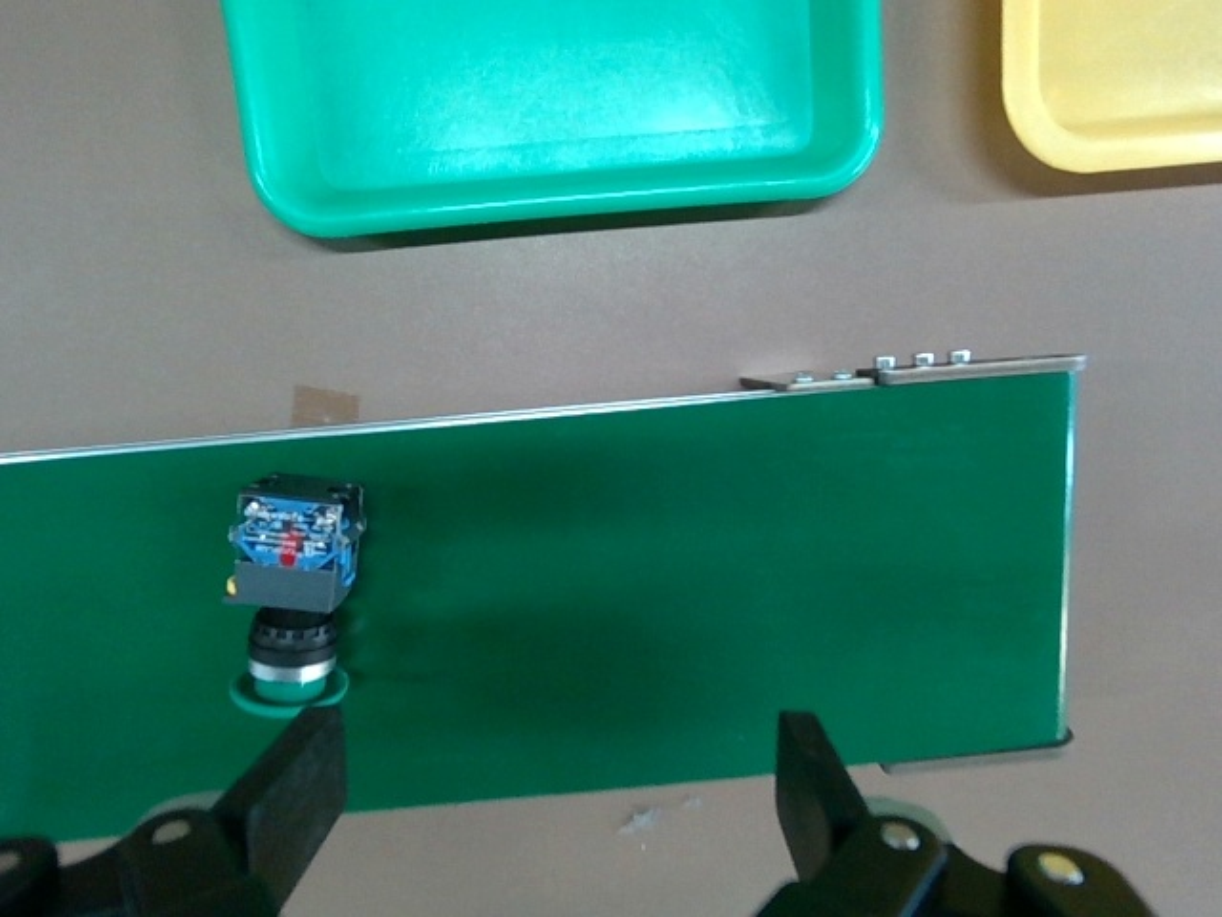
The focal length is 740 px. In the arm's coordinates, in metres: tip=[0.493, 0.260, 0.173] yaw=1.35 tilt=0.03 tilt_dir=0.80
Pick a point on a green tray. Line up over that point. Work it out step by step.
Green tray: pixel (392, 113)
Going straight down, the gripper lands at: (575, 583)
Gap right in the picture ≈ -0.075 m
Gap up in the picture ≈ 0.186 m
Picture right, in the arm's axes = (cos(yaw), sin(yaw)) = (cos(1.35), sin(1.35)) = (0.219, 0.976)
Picture up, in the arm's axes = (-sin(yaw), cos(yaw)) = (-0.976, 0.219)
Move = gap right × picture right + gap up × picture up = -0.075 × (0.219, 0.976) + 0.186 × (-0.976, 0.219) = (-0.198, -0.032) m
Target = tip + move = (0.493, 0.260) + (-0.198, -0.032) = (0.295, 0.228) m
Length of the move = √((-0.198)² + (-0.032)²) = 0.201 m
Lined up before the move (within 0.02 m)? 0.201 ≥ 0.02, so no
